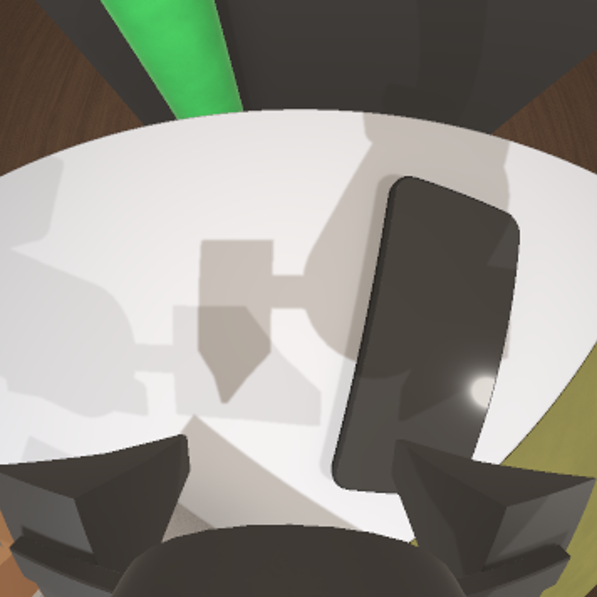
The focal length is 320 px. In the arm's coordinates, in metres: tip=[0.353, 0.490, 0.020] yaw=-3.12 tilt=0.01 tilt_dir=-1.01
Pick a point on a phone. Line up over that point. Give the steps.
Phone: pixel (428, 331)
Spot straight below the gripper: (291, 426)
Error right in the image ≈ 0.059 m
Error up in the image ≈ 0.048 m
Image right, in the arm's axes = (cos(yaw), sin(yaw)) = (cos(-3.12), sin(-3.12)) = (-1.000, -0.022)
Image up, in the arm's axes = (-sin(yaw), cos(yaw)) = (0.022, -1.000)
Move = error right × image right + error up × image up = 0.059 × (-1.000, -0.022) + 0.048 × (0.022, -1.000) = (-0.058, -0.049) m
Target = tip + move = (0.353, 0.490) + (-0.058, -0.049) = (0.295, 0.441) m
Distance to move = √((-0.058)² + (-0.049)²) = 0.076 m
Lined up already (within 0.02 m)? 0.076 ≥ 0.02, so no
